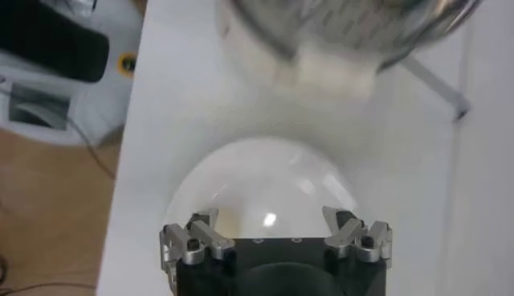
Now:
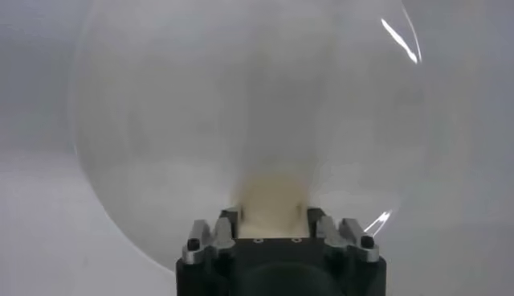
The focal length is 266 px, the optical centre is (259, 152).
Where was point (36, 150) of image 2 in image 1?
[139, 247]
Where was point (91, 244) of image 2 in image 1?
out of view
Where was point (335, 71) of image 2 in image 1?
[303, 213]
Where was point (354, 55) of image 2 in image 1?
[315, 205]
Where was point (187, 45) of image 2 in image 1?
[224, 198]
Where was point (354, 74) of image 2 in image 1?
[315, 215]
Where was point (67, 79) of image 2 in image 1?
[161, 211]
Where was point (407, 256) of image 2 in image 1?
out of view
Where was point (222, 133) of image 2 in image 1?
hidden
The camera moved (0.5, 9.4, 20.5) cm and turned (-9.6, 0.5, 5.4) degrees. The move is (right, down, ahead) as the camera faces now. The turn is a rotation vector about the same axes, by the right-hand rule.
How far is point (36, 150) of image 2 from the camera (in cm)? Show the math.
Same point in image 1: (139, 247)
Lens distortion: small
Corrected for the turn = (139, 247) rotated by (9.6, -0.5, -5.4) degrees = (149, 210)
Shift in x = 149 - 36 = 113 px
Pixels from centre = 149 - 259 = -110 px
Depth = (focal length * move right - pixels from centre * move ahead) / shift = (266 * 0.5 - (-110) * 20.5) / 113 = (133 - (-2255)) / 113 = 2388 / 113 = 21.1 cm
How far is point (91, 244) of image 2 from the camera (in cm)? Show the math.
Same point in image 1: out of view, so can't triangulate
Depth: about 22.6 cm
